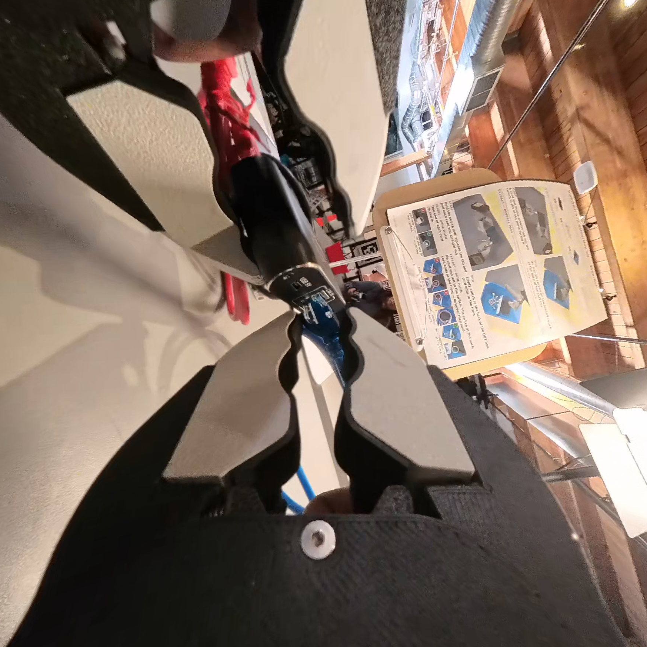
distant one of the surface at (461, 480), the printed poster board @ (488, 270): the printed poster board @ (488, 270)
nearest pick (the surface at (133, 167), the surface at (162, 315)): the surface at (133, 167)
the surface at (95, 623) z-depth: 4.0 centimetres
range to the surface at (646, 592): 367.9 centimetres
estimated depth of the surface at (276, 478): 7.1 centimetres
the surface at (167, 4) observed depth: 8.3 centimetres
